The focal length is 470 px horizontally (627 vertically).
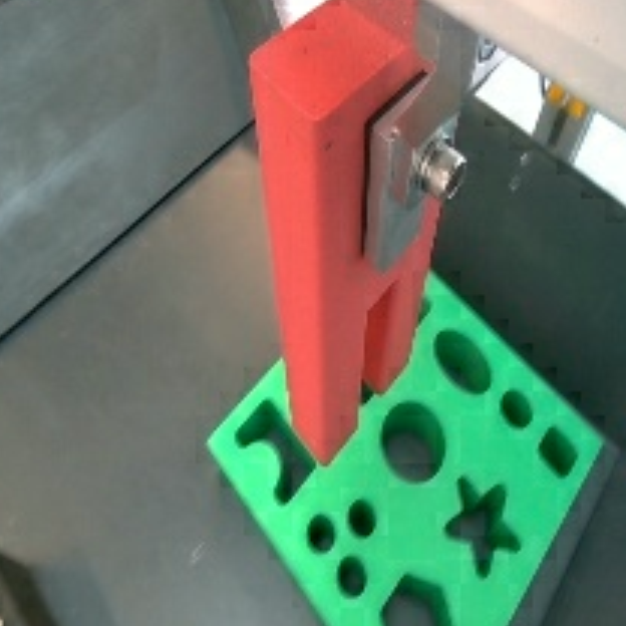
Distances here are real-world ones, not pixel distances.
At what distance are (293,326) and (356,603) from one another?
0.223 metres

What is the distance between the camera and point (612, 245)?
1.174ft

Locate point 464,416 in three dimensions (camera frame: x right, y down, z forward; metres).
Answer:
(0.126, 0.065, 0.386)

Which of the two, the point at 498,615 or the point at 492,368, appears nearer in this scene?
the point at 498,615

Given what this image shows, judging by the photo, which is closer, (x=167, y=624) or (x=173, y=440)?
(x=167, y=624)

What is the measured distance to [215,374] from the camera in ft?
1.522

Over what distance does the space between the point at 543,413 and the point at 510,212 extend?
0.135 meters

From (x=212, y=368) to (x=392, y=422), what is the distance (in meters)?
0.180

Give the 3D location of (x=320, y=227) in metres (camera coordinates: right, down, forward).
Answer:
(0.002, -0.018, 0.130)

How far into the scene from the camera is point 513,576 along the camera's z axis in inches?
13.22

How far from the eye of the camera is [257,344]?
47.6cm

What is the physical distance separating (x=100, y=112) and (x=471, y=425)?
0.444 m

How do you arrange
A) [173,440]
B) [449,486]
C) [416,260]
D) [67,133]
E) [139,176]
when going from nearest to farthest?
[416,260] → [449,486] → [173,440] → [67,133] → [139,176]

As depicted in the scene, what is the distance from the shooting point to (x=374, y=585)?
0.338 meters

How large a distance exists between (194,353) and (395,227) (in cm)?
36.4

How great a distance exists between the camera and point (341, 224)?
135 millimetres

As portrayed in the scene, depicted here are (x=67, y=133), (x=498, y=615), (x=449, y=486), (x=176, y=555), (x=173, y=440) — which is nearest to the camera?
(x=498, y=615)

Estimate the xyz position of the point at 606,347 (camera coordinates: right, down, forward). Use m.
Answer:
(0.252, 0.022, 0.392)

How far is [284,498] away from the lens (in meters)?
0.400

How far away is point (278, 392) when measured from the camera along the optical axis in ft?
1.310

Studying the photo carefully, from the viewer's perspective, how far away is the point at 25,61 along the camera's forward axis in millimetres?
466

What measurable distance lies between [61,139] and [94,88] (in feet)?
0.176
